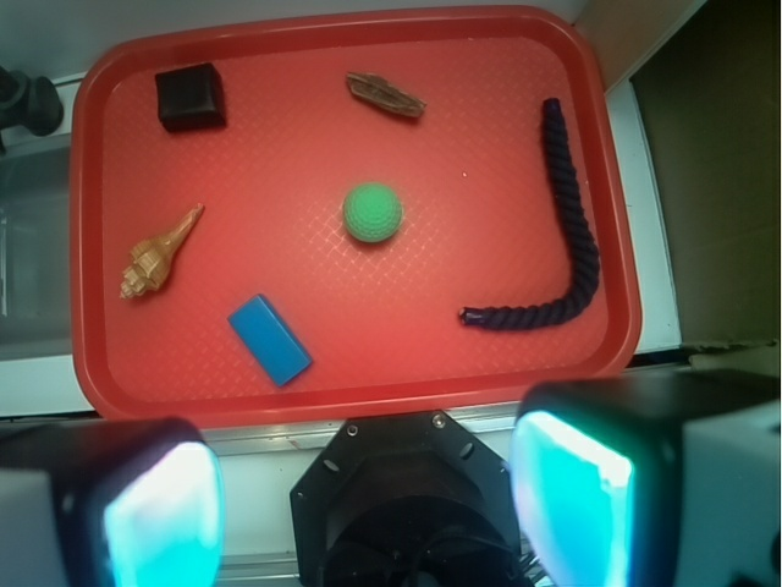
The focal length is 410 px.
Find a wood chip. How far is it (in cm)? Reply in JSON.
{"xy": [385, 97], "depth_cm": 30.0}
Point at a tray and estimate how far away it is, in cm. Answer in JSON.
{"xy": [368, 396], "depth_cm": 27.7}
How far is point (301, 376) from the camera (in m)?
0.287
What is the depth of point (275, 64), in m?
0.310
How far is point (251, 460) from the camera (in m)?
0.284
